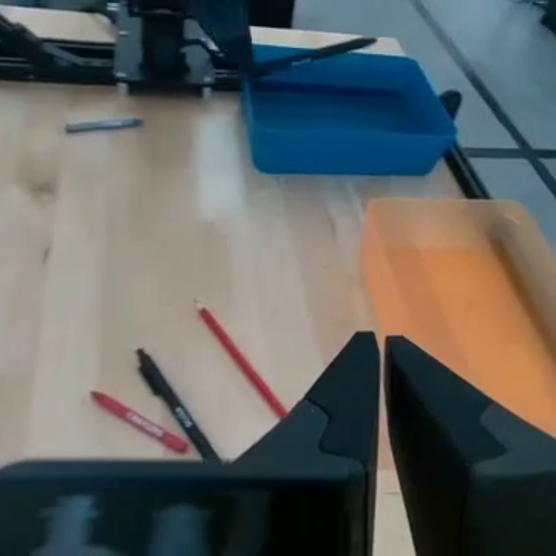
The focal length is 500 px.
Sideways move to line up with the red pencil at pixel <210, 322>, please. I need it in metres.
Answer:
left by 0.115 m
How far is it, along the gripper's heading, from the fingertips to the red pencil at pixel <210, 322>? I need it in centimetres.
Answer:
approximately 31.4 cm
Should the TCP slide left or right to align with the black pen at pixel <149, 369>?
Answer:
left
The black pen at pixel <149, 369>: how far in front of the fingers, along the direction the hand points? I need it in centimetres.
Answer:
approximately 26.1 cm
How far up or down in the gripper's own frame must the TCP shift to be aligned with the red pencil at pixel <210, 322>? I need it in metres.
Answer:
down by 0.144 m
